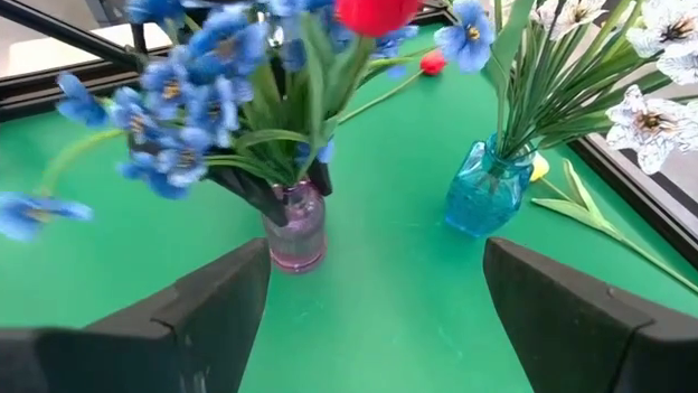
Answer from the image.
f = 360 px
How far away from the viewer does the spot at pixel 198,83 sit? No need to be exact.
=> 7 inches
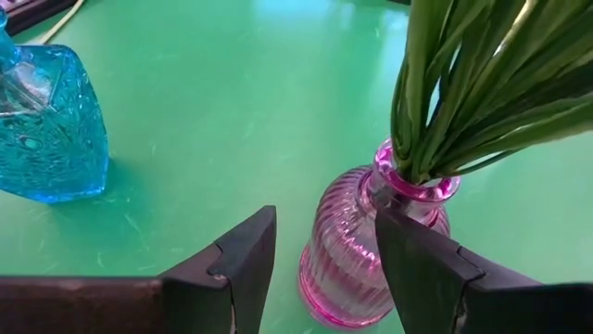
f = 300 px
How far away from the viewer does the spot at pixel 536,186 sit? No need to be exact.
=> 11 inches
